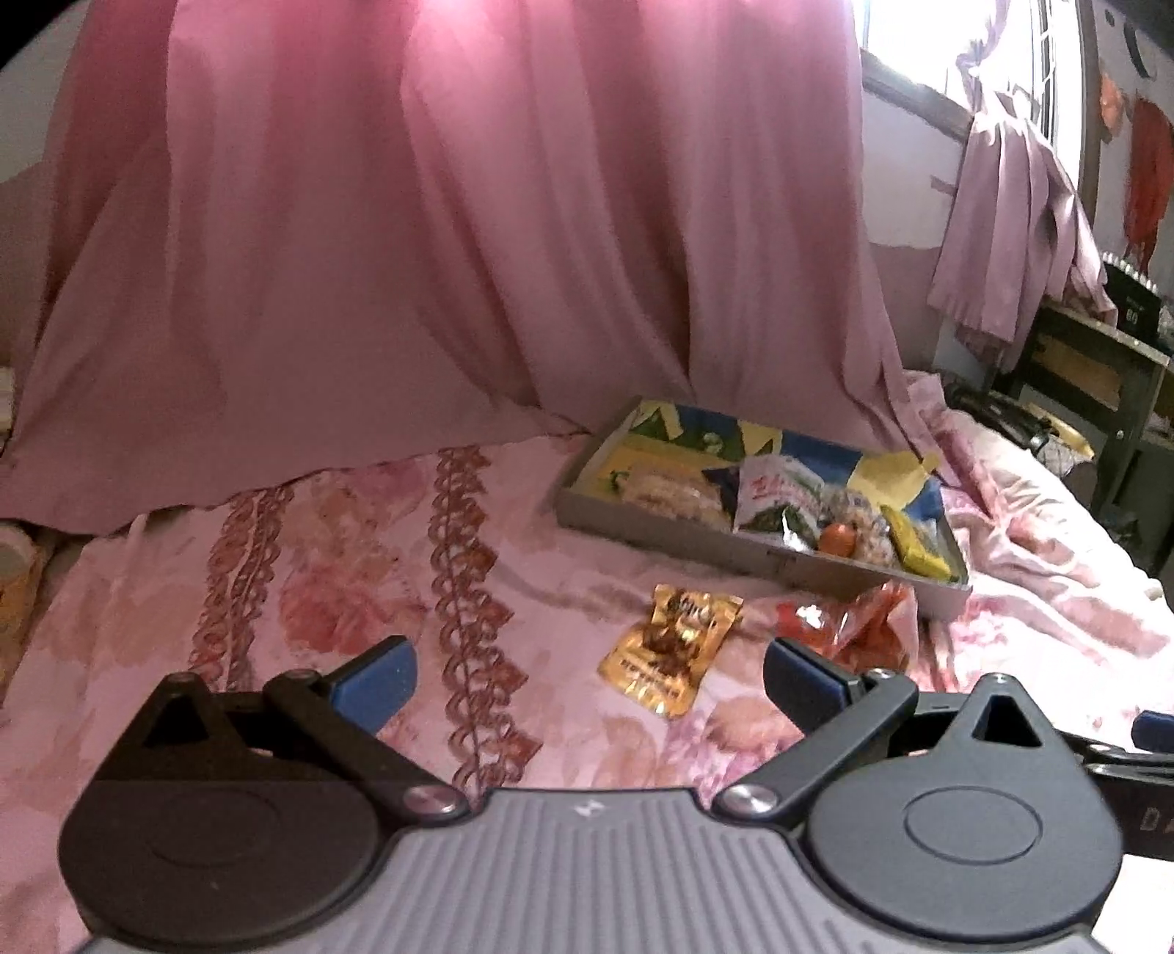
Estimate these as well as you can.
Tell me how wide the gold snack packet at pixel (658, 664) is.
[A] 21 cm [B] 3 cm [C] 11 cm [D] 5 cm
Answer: D
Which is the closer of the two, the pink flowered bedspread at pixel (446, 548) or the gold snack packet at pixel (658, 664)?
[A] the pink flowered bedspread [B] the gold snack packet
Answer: B
